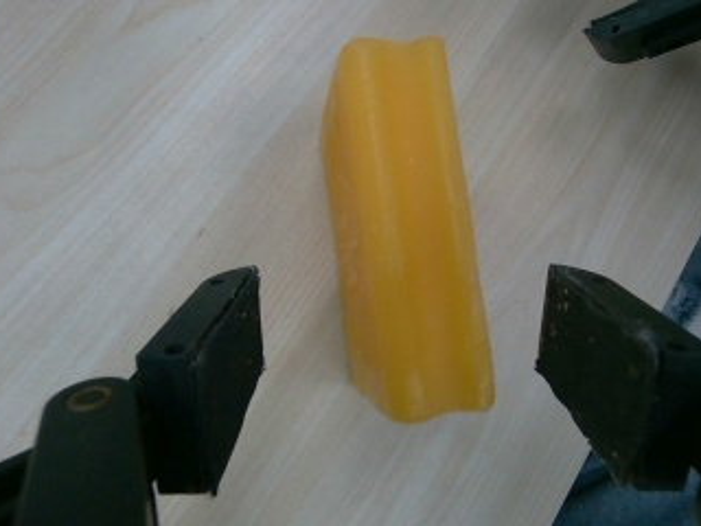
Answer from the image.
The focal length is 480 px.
<question>i need the depth for the surface at column 84, row 141
No need to be exact.</question>
<answer>18 cm</answer>
<question>Range to the surface at column 371, row 435? No need to be exact.</question>
<answer>20 cm</answer>
<question>In three-dimensional space, how far apart are the surface at column 441, row 402 and the surface at column 55, row 178? No need to be exact.</question>
<answer>16 cm</answer>
<question>Where along the depth axis is the surface at column 167, row 51, counting from the camera? No need to be exact.</question>
<answer>20 cm</answer>
<question>Depth of the surface at column 12, row 147 from the viewer? No need to be exact.</question>
<answer>18 cm</answer>
